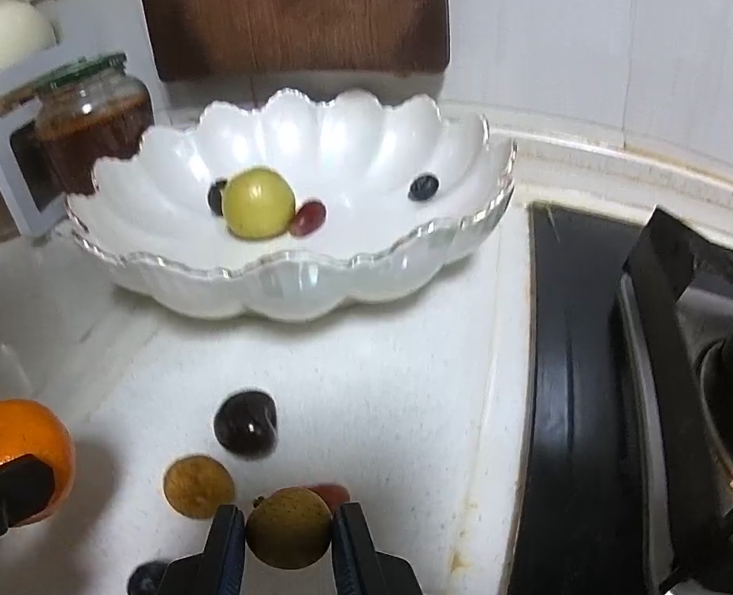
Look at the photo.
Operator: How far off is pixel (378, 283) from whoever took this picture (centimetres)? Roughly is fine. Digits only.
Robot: 22
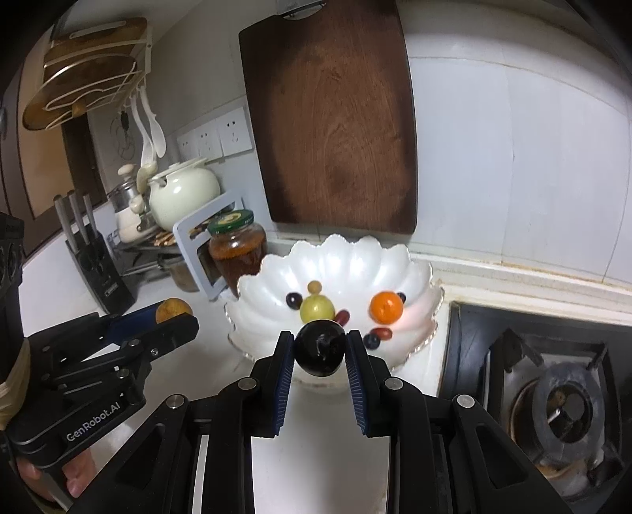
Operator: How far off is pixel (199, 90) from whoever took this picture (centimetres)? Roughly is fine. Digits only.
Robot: 38
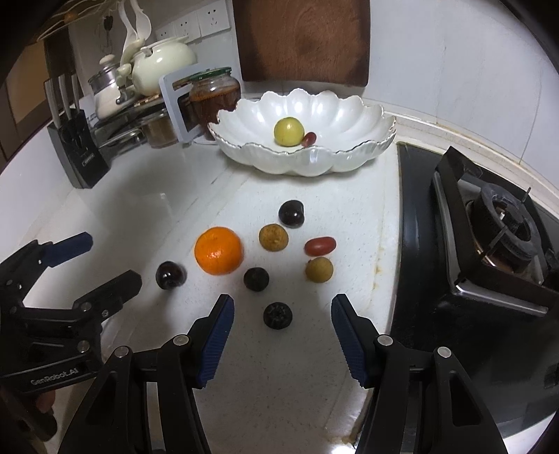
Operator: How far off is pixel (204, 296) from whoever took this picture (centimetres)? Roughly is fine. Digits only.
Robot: 19
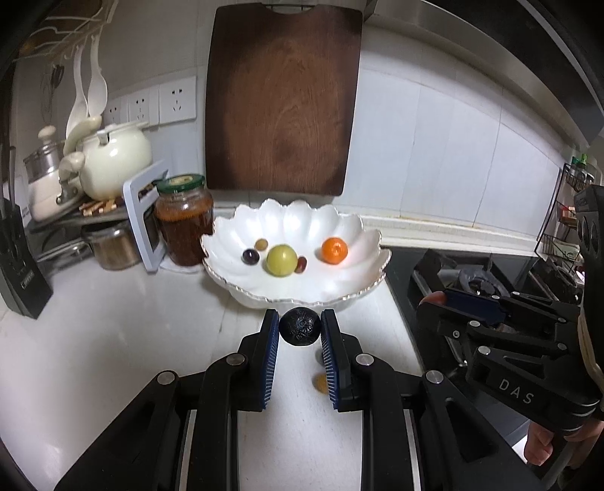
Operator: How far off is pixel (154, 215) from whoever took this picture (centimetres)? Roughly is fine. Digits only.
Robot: 33
